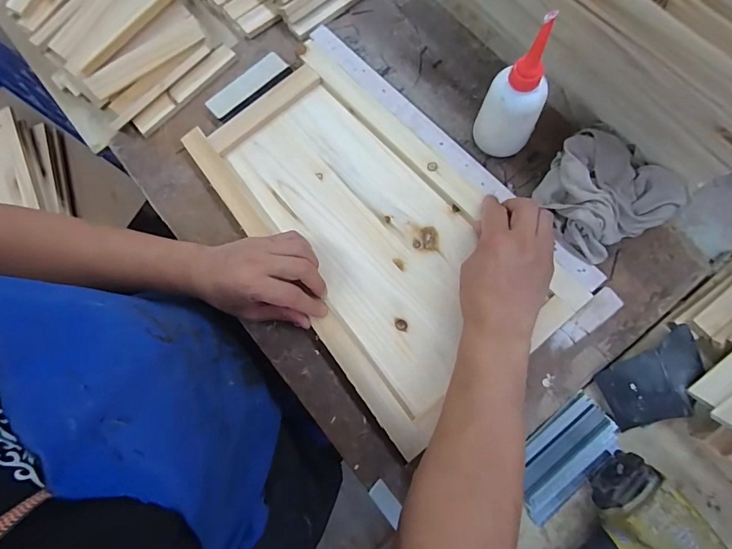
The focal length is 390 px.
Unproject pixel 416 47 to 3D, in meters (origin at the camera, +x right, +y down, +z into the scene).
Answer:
(0.065, -0.292, 0.502)

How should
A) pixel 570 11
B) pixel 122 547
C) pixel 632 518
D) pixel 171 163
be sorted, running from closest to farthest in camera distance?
pixel 122 547
pixel 632 518
pixel 570 11
pixel 171 163

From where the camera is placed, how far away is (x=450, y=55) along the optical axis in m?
0.499

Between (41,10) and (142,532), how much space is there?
2.061 feet

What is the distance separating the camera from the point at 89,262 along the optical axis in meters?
0.386

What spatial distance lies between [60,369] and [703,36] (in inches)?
20.76

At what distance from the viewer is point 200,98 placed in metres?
0.506

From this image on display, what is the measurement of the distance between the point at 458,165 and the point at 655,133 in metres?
0.201

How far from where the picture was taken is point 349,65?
0.486m

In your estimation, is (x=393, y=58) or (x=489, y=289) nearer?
(x=489, y=289)

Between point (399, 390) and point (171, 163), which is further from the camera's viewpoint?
point (171, 163)

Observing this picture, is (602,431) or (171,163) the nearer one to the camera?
(602,431)

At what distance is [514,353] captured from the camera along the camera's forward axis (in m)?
0.330

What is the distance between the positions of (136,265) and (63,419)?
0.698ft

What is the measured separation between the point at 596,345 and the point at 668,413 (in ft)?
0.286

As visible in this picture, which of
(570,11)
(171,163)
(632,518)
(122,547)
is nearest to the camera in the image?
(122,547)

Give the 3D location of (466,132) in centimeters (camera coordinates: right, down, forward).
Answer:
(12.3, -17.3, 47.5)

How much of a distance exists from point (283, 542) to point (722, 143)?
641mm

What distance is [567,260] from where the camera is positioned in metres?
0.423

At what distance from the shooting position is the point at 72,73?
49.5cm

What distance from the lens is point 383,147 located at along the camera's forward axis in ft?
1.514

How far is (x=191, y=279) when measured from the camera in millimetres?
410

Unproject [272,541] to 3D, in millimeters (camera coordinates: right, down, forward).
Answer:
(-118, 336, 490)
